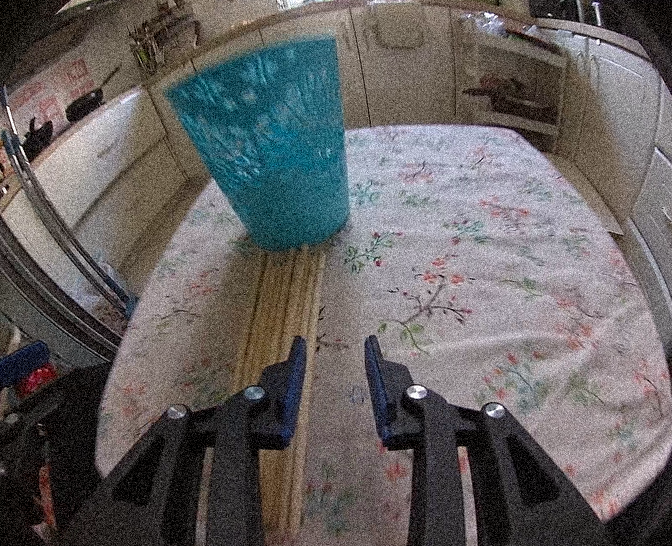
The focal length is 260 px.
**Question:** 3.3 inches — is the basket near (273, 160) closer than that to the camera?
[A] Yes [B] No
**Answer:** [B]

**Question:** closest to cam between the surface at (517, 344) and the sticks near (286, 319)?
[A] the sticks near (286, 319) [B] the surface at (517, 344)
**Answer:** [B]

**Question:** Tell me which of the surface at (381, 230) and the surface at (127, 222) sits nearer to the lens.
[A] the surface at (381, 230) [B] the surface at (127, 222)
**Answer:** [A]

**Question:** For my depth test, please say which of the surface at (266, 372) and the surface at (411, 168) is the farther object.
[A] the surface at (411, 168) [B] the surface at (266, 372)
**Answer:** [A]

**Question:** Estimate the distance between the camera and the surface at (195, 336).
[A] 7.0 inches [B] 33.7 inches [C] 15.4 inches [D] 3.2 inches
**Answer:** [A]

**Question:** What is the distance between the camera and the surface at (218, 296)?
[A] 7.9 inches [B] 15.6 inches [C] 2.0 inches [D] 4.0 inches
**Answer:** [A]

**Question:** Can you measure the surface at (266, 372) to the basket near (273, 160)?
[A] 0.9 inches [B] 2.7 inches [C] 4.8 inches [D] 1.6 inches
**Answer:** [C]

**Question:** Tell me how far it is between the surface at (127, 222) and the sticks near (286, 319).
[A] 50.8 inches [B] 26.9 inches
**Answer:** [A]

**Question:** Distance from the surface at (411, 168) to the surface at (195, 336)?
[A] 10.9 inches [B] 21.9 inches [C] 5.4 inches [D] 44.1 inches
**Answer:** [A]

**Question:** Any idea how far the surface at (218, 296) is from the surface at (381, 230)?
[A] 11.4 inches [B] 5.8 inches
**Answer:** [B]

